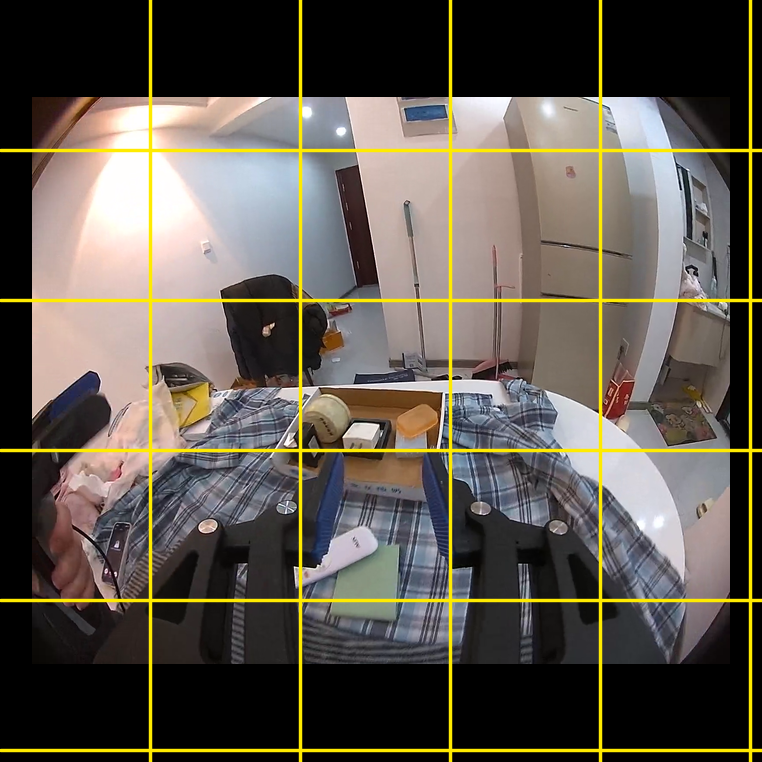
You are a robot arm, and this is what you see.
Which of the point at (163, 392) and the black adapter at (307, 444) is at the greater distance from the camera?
the point at (163, 392)
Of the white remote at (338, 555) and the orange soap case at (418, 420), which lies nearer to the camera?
the white remote
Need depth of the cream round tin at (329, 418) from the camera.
about 15.7 in
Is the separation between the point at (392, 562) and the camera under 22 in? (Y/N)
Y
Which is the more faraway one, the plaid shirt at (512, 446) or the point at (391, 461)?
the point at (391, 461)
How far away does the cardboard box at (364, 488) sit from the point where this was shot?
about 13.2 in
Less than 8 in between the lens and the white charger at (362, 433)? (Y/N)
N
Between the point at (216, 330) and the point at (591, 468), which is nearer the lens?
the point at (591, 468)
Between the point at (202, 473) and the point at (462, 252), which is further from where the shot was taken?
the point at (462, 252)
